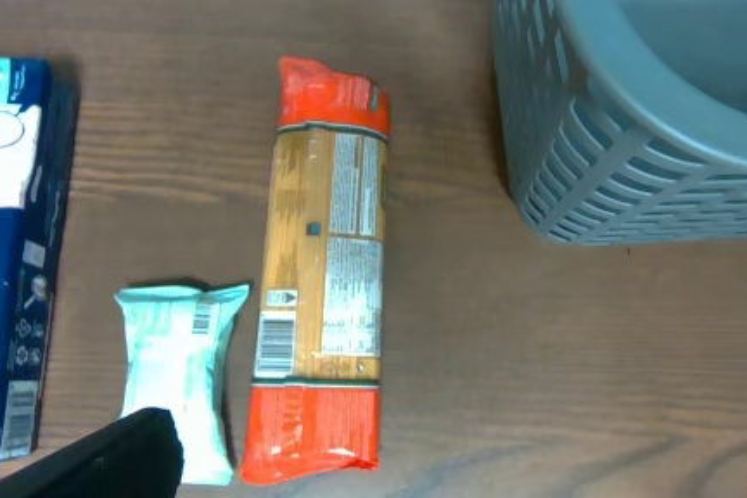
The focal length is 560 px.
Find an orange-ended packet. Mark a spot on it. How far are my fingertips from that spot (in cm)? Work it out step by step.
Where the fingertips would meet: at (439, 441), depth ≈ 9.5 cm
Orange-ended packet: at (312, 434), depth ≈ 35.8 cm
Forward = object depth − fingertip depth = 35.8 − 9.5 = 26.3 cm
Right of the fingertips ≈ -8.4 cm
Down from the fingertips ≈ 8.9 cm
Straight-line distance = √(forward² + right² + down²) = √(26.3² + (-8.4)² + 8.9²) = 29.0 cm
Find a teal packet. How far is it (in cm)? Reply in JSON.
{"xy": [182, 317], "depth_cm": 36.4}
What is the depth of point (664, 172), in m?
0.233
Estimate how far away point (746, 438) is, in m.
0.082
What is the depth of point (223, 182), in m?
0.425
